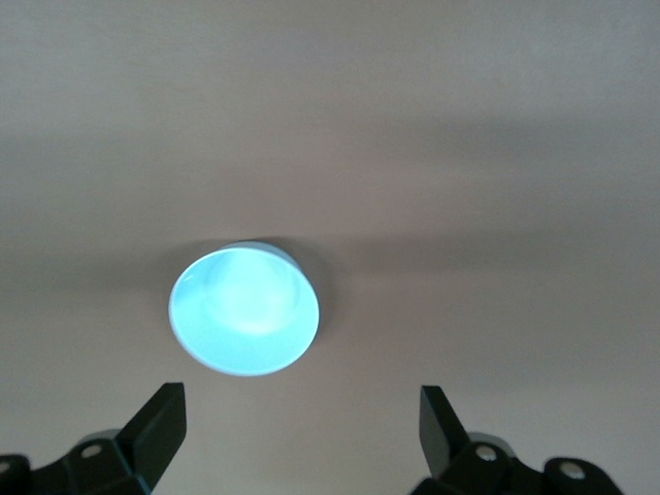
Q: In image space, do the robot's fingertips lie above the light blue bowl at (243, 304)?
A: No.
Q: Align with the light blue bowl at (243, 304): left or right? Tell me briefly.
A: The light blue bowl at (243, 304)? left.
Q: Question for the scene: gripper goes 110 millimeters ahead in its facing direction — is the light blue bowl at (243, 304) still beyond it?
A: Yes
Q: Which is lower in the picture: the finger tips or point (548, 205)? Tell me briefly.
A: In the picture, the finger tips appear lower than point (548, 205).
